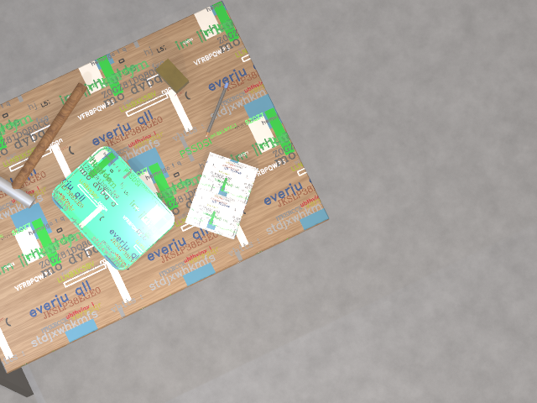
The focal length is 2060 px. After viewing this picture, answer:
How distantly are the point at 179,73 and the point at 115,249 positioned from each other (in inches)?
17.41

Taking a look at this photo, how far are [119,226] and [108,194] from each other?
0.08 meters

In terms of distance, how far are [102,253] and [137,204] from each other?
0.472 feet

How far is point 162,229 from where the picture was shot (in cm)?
483.7

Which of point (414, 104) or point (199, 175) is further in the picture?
point (414, 104)

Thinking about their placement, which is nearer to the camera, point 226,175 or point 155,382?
point 226,175

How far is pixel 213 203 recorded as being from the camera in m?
4.84

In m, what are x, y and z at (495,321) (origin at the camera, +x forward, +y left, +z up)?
(5.488, -0.603, -0.318)

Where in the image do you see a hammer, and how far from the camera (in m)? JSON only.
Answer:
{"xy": [40, 150], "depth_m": 4.840}

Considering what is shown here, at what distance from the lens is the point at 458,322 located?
18.001 ft

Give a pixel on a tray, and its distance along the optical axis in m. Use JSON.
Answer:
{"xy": [113, 208], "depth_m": 4.843}

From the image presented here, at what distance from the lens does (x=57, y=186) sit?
4830 millimetres

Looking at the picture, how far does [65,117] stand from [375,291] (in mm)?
1090

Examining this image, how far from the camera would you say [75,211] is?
4.84 m

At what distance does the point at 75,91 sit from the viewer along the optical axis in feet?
15.95

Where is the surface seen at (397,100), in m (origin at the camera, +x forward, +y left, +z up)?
(5.573, -0.348, 0.273)

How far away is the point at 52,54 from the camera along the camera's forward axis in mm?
5583

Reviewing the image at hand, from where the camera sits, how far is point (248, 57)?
4.90m

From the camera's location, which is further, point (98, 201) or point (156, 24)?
point (156, 24)
